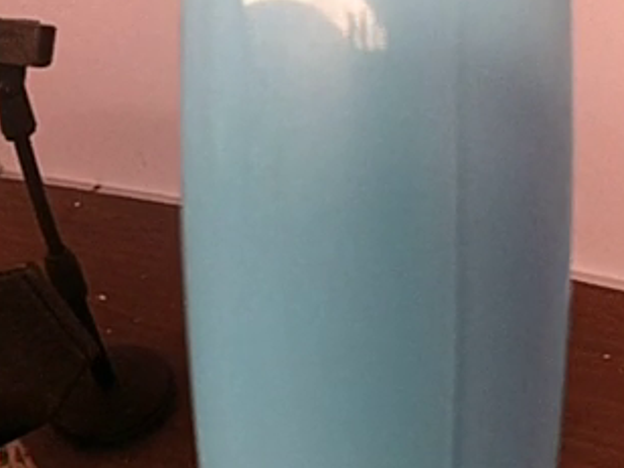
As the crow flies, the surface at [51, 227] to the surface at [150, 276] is 24.4 centimetres.
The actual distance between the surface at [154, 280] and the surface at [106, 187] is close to 24.6 centimetres.
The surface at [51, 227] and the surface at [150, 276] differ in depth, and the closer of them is the surface at [51, 227].
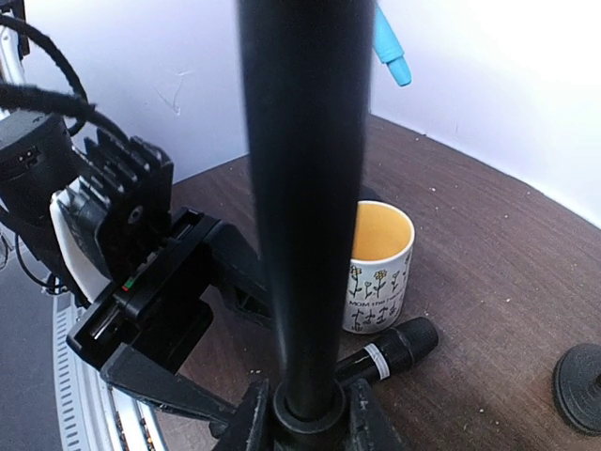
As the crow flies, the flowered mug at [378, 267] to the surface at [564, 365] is 24.7 centimetres.
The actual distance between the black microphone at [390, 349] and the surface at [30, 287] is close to 59.3 centimetres.
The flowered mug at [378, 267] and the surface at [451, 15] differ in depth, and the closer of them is the flowered mug at [378, 267].
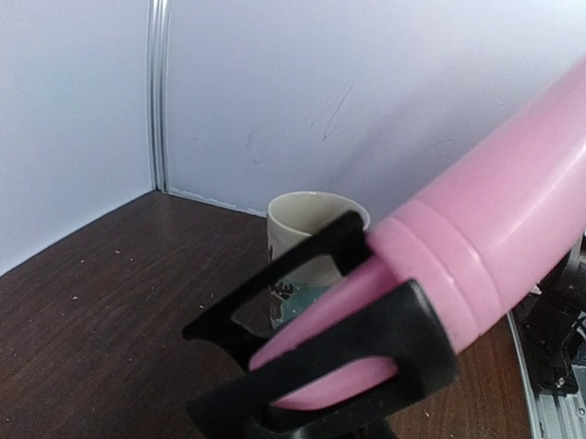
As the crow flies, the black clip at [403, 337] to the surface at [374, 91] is 49.8 centimetres.
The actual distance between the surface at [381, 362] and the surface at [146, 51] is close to 71.5 centimetres.
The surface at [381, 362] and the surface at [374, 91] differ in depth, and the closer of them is the surface at [381, 362].
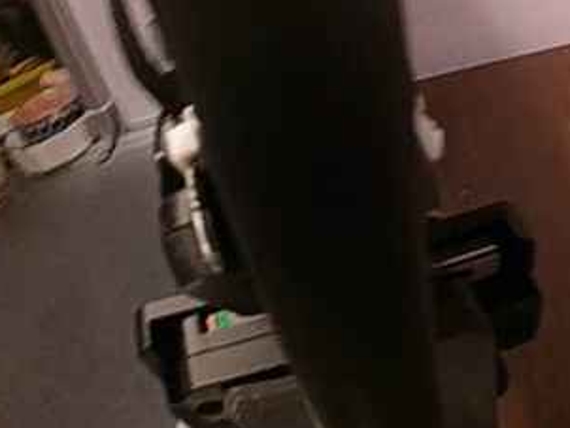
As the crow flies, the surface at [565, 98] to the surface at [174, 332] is 52.4 centimetres.
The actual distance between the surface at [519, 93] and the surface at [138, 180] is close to 41.7 centimetres.
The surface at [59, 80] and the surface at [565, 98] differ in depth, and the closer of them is the surface at [565, 98].
